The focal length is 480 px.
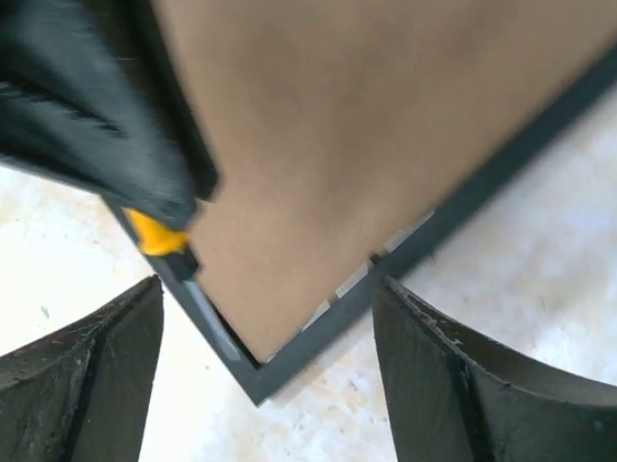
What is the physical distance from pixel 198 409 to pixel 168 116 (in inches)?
8.37

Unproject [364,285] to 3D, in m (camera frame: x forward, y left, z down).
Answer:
(0.252, -0.028, 0.028)

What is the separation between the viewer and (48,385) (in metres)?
0.07

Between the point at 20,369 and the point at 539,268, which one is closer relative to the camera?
the point at 20,369

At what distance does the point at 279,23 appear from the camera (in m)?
0.27

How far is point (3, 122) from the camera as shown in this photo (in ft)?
0.45

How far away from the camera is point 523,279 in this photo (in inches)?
9.35

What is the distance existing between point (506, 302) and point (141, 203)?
0.589 feet

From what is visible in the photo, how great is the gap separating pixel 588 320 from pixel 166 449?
259mm

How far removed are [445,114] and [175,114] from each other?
14.0 centimetres

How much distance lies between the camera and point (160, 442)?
12.35 inches

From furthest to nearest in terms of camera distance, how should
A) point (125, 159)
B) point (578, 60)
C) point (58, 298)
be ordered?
point (58, 298) > point (578, 60) > point (125, 159)

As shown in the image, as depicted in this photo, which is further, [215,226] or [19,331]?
[19,331]

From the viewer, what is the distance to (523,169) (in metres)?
0.23

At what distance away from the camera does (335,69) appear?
0.842 ft

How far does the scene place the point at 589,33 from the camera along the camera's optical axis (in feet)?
0.72

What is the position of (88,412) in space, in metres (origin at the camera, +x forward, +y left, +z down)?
(0.085, 0.040, 0.033)

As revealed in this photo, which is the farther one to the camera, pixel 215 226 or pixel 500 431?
pixel 215 226

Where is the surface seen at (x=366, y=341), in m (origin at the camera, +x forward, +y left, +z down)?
(0.265, -0.031, 0.060)

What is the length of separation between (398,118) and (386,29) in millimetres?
47

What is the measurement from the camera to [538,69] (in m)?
0.23

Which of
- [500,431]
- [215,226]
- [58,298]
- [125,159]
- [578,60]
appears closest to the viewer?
[500,431]

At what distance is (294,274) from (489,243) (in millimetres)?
102
